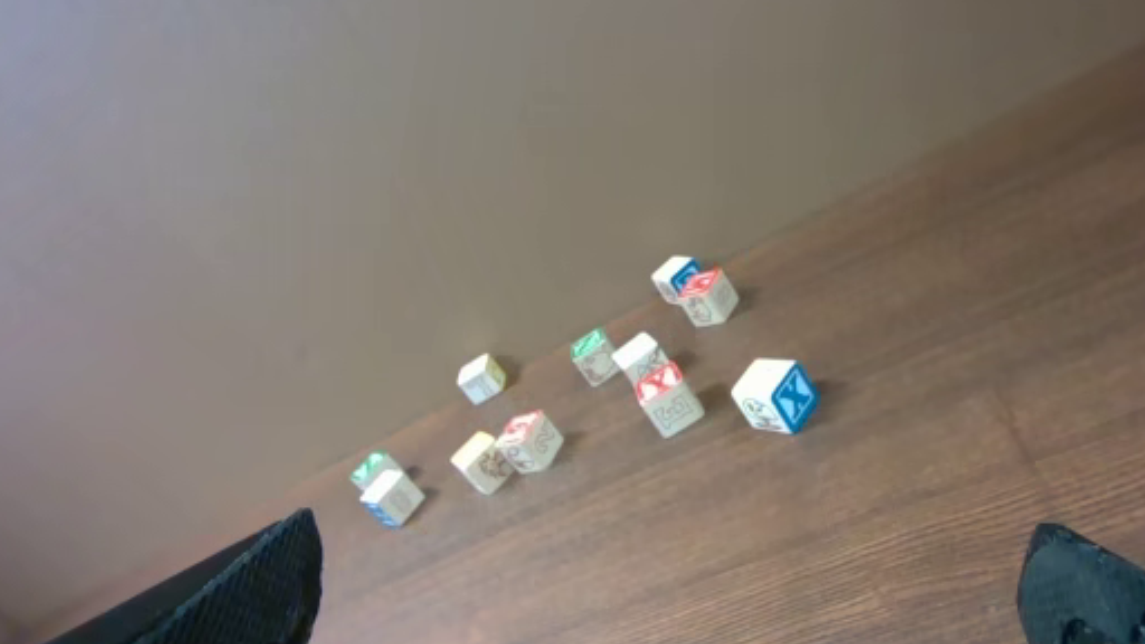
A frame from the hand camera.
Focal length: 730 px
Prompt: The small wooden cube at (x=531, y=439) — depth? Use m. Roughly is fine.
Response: The camera sees the small wooden cube at (x=531, y=439) at a depth of 0.52 metres.

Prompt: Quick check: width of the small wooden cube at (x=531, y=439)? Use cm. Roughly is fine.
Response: A grasp on the small wooden cube at (x=531, y=439) requires a jaw opening of about 4 centimetres.

